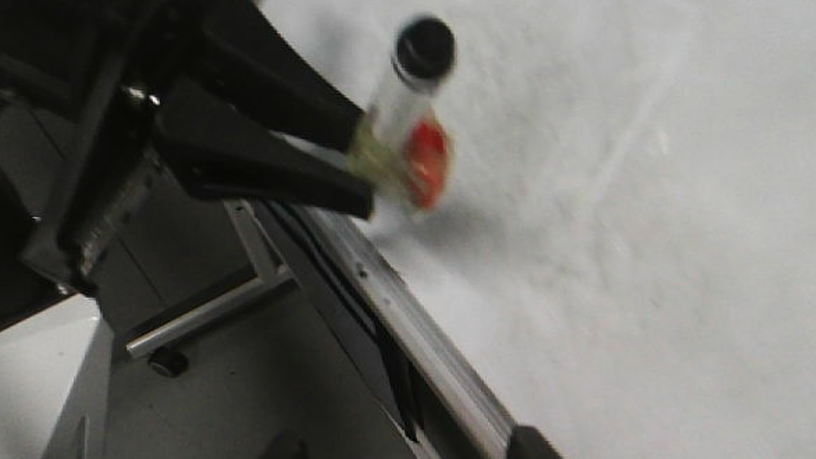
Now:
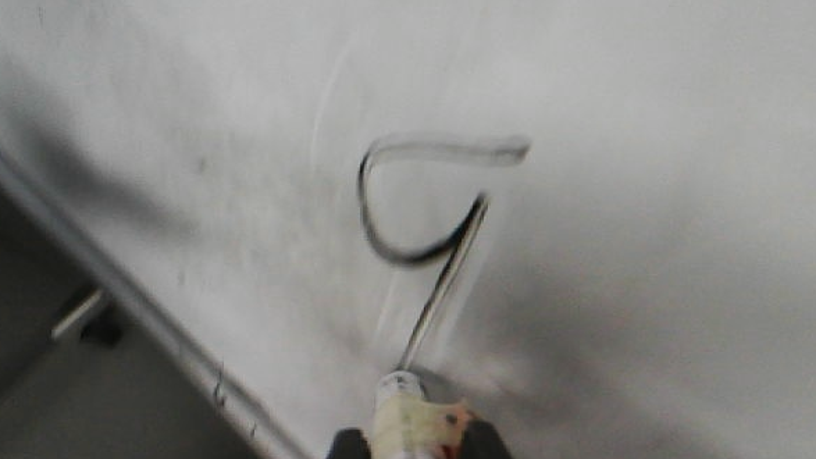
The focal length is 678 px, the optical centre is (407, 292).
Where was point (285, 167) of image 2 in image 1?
[526, 33]
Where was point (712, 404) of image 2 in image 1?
out of view
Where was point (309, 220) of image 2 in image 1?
[534, 77]
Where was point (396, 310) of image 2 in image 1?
[598, 151]
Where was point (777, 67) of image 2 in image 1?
out of view
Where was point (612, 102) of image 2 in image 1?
out of view
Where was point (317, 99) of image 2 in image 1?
out of view
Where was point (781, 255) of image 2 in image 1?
out of view
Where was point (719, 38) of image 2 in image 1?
out of view
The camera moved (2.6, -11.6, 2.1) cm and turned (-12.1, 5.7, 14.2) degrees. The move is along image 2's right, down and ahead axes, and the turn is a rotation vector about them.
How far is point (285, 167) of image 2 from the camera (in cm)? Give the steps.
In image 1: (526, 33)
Lens distortion: small
Without the rotation = (526, 33) rotated by (12.1, -5.7, -14.2) degrees = (375, -160)
Disparity in y = -160 - 167 = -327 px
Pixels from centre = -160 - 292 = -452 px
Depth = (focal length * move down - pixels from centre * move ahead) / disparity = (678 * (-11.6) - (-452) * 2.1) / (-327) = (-7864.8 - (-949.2)) / (-327) = -6915.6 / (-327) = 21.1 cm
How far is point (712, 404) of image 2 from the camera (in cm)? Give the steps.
In image 1: out of view, so can't triangulate
Depth ≈ 15.7 cm
